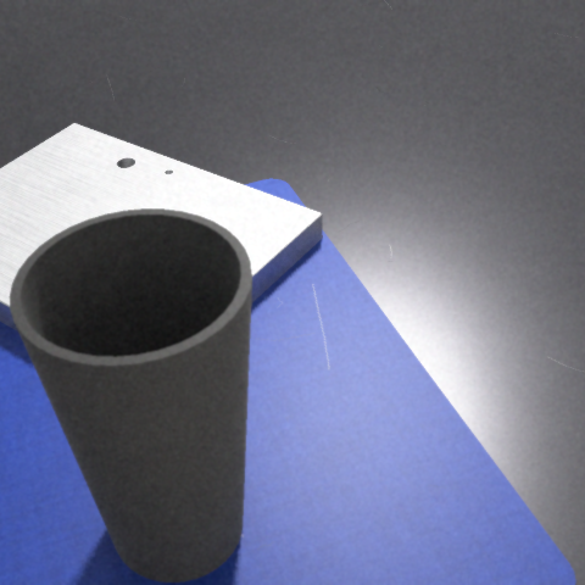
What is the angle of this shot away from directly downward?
49 degrees.

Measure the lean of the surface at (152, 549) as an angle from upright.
5 degrees.

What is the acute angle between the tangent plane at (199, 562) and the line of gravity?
5 degrees.

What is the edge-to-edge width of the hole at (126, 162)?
0.010 metres.

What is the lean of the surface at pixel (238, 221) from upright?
90 degrees.

